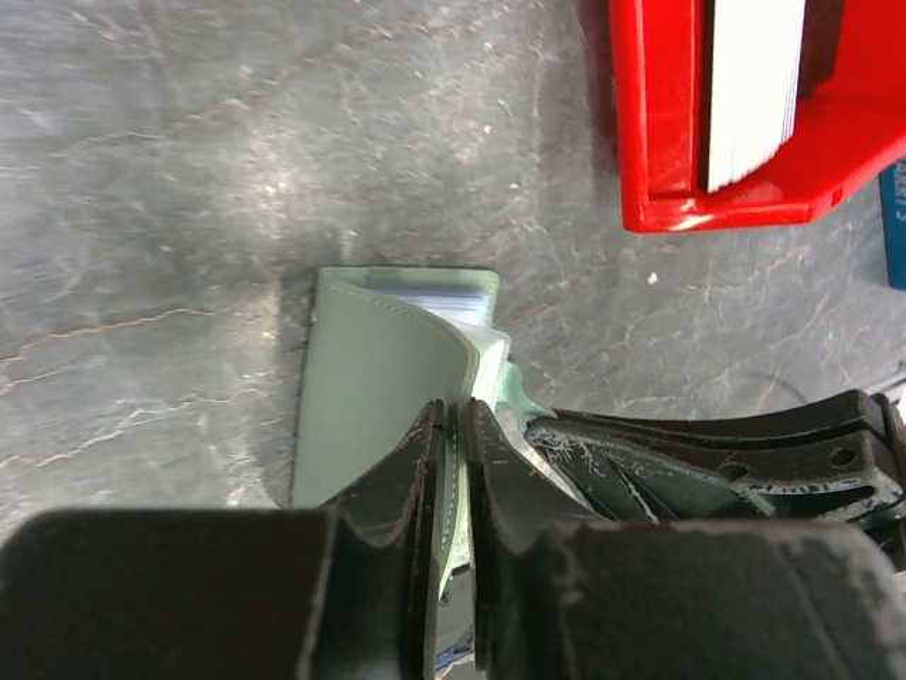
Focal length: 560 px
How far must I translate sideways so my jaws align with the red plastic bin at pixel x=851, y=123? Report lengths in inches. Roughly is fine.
8 in to the right

